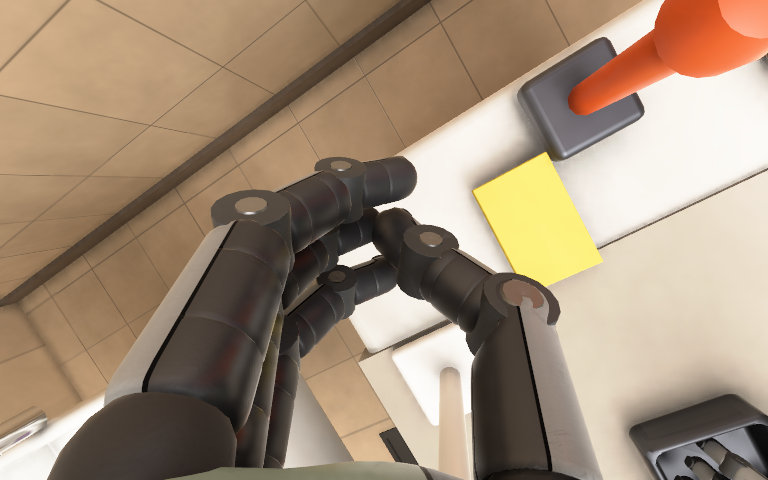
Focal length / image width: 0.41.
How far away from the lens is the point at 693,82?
28.3 cm

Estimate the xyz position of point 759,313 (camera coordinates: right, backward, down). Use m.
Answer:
(0.340, -0.299, 0.067)

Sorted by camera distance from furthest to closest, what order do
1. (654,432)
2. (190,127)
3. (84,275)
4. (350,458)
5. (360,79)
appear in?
(84,275) > (360,79) > (190,127) > (350,458) > (654,432)

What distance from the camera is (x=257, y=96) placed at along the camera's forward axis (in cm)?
110.3

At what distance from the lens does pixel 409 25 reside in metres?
1.115

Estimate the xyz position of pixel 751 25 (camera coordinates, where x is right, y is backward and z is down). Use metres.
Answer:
(0.130, -0.117, -0.076)

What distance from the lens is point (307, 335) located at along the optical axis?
109 millimetres

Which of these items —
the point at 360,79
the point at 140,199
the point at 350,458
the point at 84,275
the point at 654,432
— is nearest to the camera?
the point at 654,432

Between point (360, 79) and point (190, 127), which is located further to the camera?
point (360, 79)

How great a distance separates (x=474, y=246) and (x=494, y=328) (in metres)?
0.261

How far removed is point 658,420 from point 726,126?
0.278m

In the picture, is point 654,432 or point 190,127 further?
point 190,127

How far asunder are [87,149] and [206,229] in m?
0.527

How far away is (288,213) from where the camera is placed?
0.252 ft

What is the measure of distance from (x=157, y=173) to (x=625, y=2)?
5.441 feet

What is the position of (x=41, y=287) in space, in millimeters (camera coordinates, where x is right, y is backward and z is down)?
(-1642, -1581, 228)

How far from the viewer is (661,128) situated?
29.2cm

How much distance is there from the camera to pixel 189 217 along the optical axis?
1.381 m

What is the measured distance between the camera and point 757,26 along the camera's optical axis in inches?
4.59

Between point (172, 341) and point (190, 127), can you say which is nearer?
point (172, 341)

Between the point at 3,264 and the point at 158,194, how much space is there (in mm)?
588

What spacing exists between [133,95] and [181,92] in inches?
4.50

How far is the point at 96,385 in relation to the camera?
162.4cm
